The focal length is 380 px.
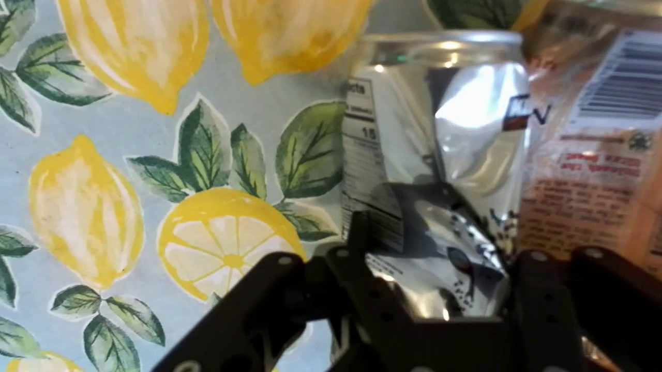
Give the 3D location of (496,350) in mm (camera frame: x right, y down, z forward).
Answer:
(37, 37, 86)

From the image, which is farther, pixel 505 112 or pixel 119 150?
pixel 119 150

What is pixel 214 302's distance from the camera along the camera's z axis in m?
0.218

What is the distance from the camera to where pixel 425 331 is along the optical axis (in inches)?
3.44

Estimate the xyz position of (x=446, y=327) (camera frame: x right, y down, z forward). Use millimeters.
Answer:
(28, 34, 94)

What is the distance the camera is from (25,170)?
205 mm

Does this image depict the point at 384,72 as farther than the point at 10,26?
No

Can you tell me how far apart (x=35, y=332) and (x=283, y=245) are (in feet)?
0.601

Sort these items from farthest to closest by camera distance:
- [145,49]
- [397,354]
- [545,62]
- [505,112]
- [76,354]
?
[76,354], [145,49], [545,62], [505,112], [397,354]

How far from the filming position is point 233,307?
0.326 feet

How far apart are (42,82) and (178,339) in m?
0.158

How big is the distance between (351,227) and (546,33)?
107mm

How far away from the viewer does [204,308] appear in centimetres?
22.1

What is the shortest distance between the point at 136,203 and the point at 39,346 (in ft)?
0.452

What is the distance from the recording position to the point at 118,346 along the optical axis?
24.0 cm

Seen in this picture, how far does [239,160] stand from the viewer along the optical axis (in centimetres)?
18.7

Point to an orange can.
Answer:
(590,196)

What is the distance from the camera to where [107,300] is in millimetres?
228

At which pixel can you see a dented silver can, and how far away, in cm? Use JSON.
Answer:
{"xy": [393, 134], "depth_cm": 13.5}
